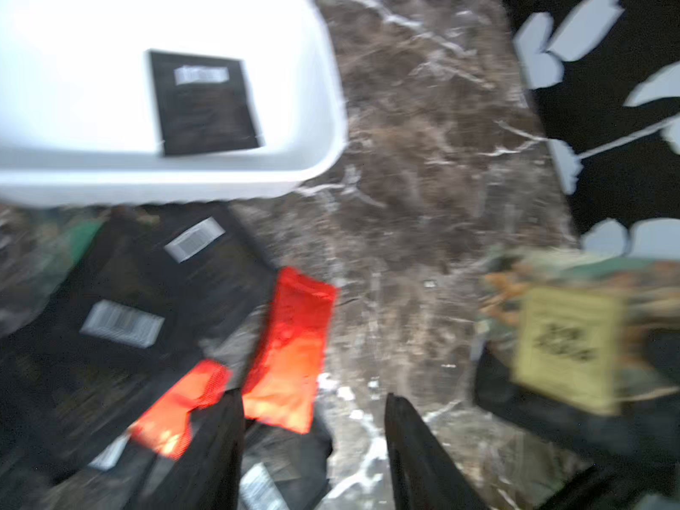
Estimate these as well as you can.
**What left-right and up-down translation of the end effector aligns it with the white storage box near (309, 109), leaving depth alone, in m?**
left: 0.010, up: 0.077

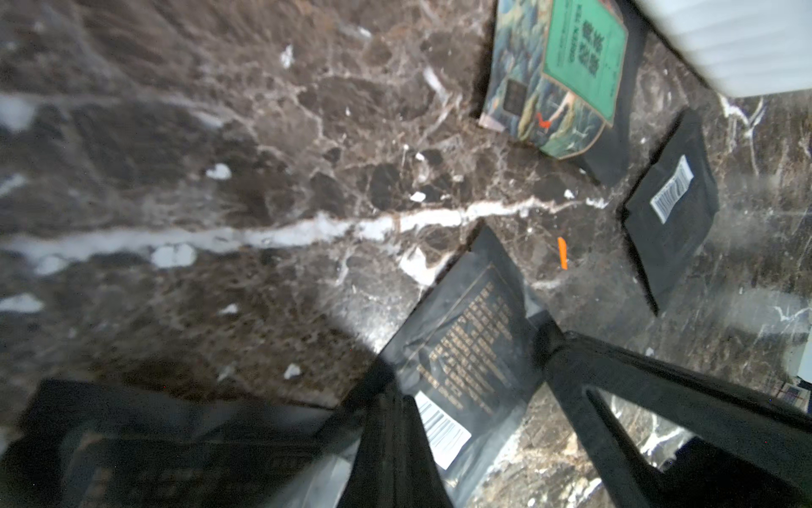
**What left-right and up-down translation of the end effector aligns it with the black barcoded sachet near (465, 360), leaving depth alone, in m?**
right: 0.025, up: 0.004

